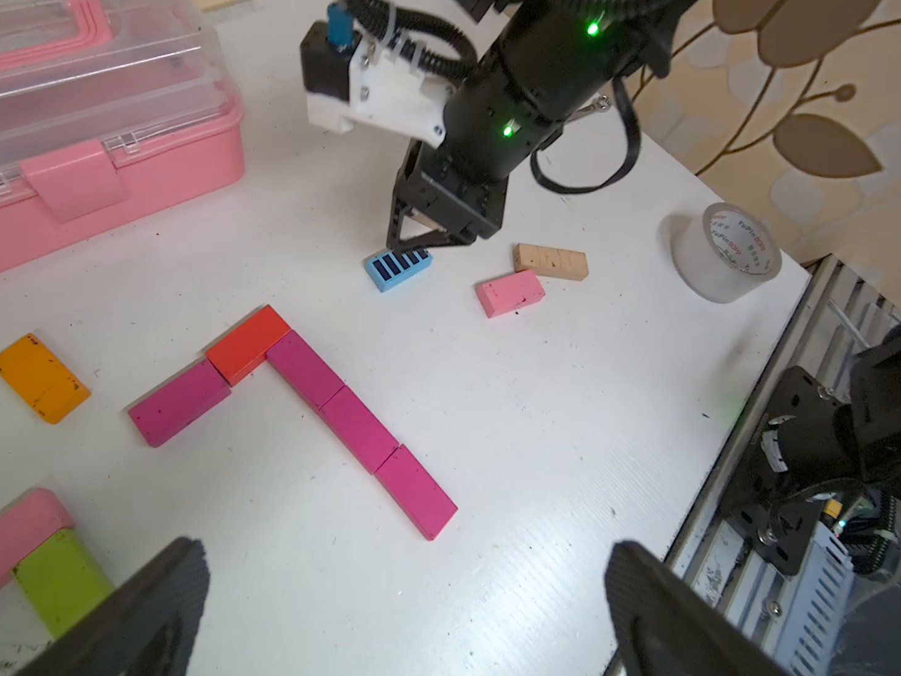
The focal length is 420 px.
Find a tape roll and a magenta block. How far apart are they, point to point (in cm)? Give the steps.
Tape roll: at (727, 255), depth ≈ 45.5 cm
Magenta block: at (197, 390), depth ≈ 29.6 cm
Difference in the image plane ≈ 51.3 cm
Depth difference = 45.5 - 29.6 = 15.9 cm
Distance = sqrt(difference in the image plane^2 + depth difference^2) = sqrt(51.3^2 + 15.9^2) = 53.7 cm
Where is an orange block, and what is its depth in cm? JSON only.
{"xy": [239, 353], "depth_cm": 31.2}
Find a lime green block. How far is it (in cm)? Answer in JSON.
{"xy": [61, 578], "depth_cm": 23.8}
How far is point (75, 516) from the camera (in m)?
0.262
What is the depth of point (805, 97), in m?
0.478
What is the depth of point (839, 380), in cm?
44.0
